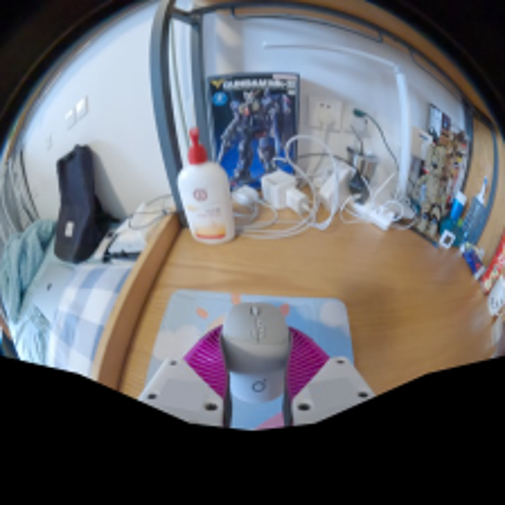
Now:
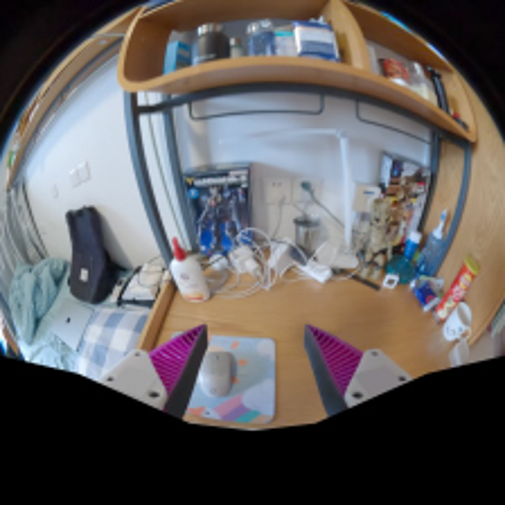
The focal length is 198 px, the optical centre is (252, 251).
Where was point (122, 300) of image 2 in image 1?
[109, 255]
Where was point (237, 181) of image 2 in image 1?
[283, 86]
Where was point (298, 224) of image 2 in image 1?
[353, 153]
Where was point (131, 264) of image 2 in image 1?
[126, 212]
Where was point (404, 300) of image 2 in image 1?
[457, 265]
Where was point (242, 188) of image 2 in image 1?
[288, 95]
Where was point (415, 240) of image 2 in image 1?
[462, 201]
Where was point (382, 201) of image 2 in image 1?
[437, 148]
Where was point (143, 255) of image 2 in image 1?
[140, 199]
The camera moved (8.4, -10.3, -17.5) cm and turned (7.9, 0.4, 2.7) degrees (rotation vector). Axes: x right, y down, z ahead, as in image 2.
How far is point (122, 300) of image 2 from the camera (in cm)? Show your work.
In image 1: (109, 255)
Lens distortion: too large to triangulate
Depth by eye: about 67.1 cm
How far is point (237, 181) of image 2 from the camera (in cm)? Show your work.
In image 1: (283, 86)
Lens distortion: too large to triangulate
Depth by eye: about 50.2 cm
